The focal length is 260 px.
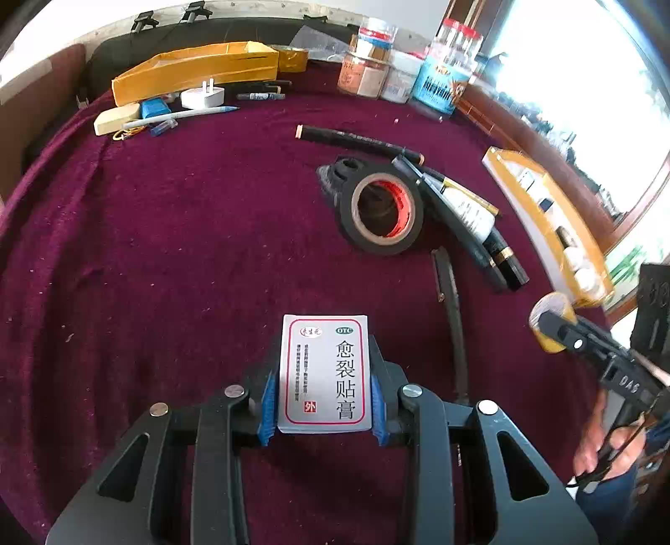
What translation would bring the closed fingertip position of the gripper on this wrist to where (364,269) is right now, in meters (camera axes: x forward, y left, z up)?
(0.036, -0.028, 0.039)

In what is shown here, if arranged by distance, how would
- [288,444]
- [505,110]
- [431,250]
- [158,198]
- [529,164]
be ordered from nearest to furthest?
[288,444]
[158,198]
[431,250]
[529,164]
[505,110]

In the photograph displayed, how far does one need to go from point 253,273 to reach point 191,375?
67 millimetres

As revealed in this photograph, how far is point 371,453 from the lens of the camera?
0.346 feet

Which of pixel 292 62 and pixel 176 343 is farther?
pixel 292 62

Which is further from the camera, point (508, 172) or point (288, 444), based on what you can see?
point (508, 172)

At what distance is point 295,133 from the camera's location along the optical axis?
0.806ft

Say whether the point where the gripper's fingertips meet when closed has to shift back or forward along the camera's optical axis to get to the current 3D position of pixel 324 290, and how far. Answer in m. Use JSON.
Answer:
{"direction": "forward", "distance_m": 0.021}

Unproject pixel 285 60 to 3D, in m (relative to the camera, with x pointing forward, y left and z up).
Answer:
(0.378, 0.072, 0.426)

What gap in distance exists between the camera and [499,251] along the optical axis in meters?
0.200

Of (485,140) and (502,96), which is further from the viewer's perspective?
(502,96)

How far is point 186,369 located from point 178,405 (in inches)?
0.74

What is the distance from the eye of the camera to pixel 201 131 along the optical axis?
0.722 ft

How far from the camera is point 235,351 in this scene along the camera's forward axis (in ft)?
0.394

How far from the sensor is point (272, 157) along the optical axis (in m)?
0.213

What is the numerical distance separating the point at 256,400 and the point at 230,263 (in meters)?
0.093

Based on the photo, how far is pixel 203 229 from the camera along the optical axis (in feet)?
0.508

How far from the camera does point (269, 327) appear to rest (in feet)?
0.431

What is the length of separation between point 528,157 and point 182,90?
1167 mm

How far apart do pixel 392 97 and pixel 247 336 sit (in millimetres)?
494

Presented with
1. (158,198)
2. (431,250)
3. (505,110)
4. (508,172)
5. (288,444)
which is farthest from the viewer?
(505,110)

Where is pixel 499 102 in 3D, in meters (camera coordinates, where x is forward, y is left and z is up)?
(0.773, -0.814, 0.795)

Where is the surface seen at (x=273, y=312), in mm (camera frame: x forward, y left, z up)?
(137, 26, -20)

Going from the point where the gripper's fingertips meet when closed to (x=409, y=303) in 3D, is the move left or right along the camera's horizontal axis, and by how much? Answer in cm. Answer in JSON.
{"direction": "right", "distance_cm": 5.7}

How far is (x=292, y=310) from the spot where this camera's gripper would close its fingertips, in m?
0.024

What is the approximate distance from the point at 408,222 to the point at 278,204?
0.306 ft

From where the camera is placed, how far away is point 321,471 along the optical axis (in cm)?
9.6
